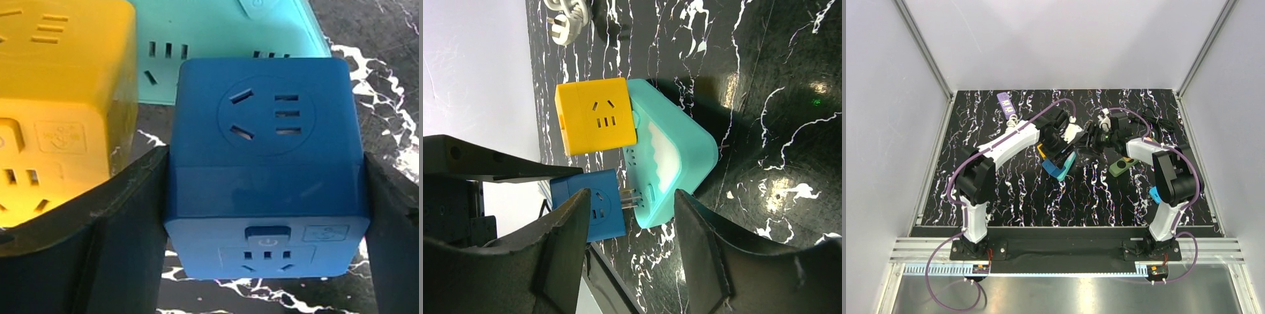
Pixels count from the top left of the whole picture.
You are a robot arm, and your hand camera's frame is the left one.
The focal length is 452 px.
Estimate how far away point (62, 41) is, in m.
0.137
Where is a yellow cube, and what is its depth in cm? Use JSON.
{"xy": [14, 111], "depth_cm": 11.8}
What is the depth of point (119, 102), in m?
0.143
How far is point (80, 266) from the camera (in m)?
0.073
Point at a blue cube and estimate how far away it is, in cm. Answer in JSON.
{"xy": [262, 156], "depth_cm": 13.1}
